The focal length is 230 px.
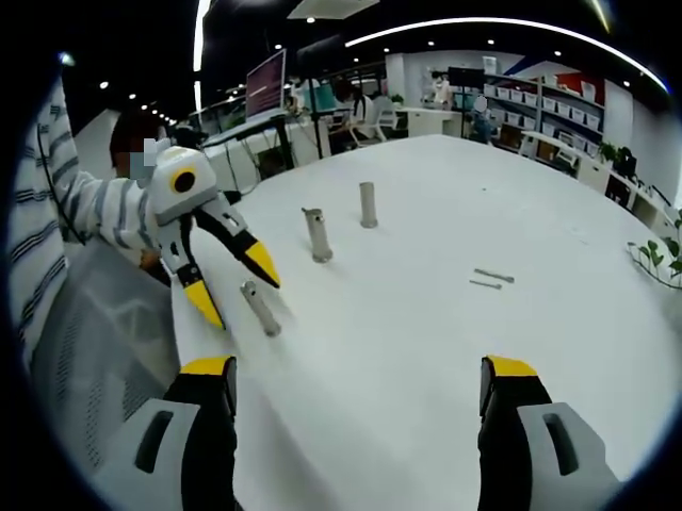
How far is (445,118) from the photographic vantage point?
277.9cm

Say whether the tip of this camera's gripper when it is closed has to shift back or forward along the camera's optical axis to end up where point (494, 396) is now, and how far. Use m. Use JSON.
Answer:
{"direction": "back", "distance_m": 0.068}

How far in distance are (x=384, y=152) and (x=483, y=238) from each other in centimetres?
50.1

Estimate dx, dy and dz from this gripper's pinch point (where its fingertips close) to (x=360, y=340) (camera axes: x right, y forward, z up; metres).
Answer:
(0.004, 0.067, -0.008)

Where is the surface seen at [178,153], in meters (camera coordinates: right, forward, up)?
(-0.160, 0.147, 0.100)

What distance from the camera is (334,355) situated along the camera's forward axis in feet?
0.602

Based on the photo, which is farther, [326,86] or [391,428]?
[326,86]

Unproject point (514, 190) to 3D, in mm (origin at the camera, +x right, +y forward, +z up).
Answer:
(376, 410, 165)

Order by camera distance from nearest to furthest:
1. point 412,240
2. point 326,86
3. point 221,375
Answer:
point 221,375 < point 412,240 < point 326,86

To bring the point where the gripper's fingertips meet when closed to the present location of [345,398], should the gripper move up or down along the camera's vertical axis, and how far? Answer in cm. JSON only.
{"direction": "down", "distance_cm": 4.4}

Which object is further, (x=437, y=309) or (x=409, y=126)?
(x=409, y=126)

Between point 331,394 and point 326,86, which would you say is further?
point 326,86

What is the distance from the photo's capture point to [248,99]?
70.6cm

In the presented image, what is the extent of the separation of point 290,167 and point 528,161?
3.257 ft

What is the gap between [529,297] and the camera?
196mm

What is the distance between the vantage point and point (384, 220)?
341 millimetres

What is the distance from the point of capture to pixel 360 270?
261 millimetres

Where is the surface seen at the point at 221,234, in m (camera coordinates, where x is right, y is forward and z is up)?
(-0.138, 0.211, 0.028)

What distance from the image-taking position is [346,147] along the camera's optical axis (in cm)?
224.0

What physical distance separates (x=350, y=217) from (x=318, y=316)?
7.49 inches

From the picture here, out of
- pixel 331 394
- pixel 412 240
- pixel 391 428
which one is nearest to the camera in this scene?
pixel 391 428

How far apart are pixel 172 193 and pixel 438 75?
454.3 cm

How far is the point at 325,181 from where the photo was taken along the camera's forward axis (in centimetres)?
50.2

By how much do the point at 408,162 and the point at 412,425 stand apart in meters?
0.602

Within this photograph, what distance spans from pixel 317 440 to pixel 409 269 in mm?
198

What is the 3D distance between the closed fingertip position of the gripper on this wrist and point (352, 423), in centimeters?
5.8

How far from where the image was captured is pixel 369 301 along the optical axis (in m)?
0.226
